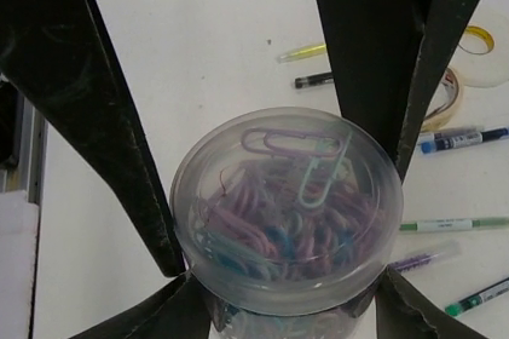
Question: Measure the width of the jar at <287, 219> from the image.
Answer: 58 millimetres

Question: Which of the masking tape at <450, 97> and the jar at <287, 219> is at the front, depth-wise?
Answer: The jar

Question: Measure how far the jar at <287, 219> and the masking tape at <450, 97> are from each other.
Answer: 389 millimetres

